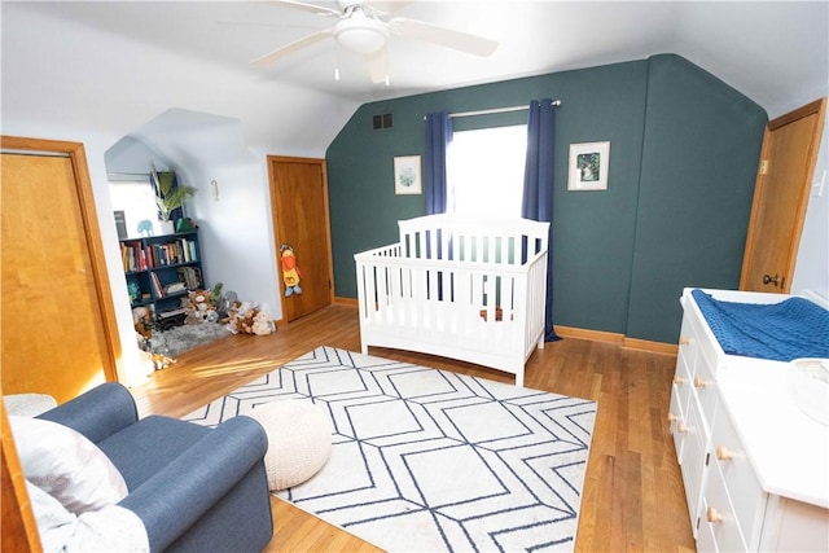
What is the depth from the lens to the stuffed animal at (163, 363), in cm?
321.4
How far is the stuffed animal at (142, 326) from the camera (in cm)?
391.0
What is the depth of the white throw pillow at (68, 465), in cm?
105.8
